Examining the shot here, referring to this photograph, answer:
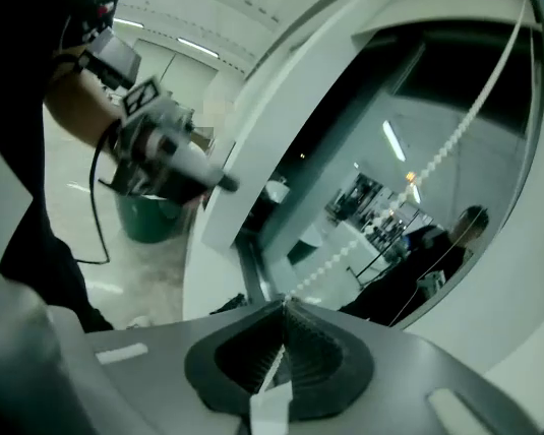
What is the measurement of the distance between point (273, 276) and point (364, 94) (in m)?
1.219

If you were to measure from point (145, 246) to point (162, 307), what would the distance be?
1.922 ft

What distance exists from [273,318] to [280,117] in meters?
0.711

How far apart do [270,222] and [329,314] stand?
1011 millimetres

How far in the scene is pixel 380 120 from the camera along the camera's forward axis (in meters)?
0.682

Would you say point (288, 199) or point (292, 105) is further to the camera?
point (288, 199)

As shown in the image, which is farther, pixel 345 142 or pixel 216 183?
pixel 345 142

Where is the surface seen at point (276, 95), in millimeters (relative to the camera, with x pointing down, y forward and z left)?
(-503, 541, -7)

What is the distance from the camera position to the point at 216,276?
2.405 ft

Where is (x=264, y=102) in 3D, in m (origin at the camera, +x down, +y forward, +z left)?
(-0.501, 0.586, 0.039)

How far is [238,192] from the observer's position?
2.453 feet

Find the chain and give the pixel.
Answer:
[451, 140]

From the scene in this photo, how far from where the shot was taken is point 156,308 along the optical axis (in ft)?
2.426

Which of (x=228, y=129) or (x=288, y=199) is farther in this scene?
(x=228, y=129)

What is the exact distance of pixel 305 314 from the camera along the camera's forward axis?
0.079 m

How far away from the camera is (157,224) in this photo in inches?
44.18

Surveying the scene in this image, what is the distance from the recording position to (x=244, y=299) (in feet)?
2.157

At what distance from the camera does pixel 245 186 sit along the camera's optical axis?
740 millimetres
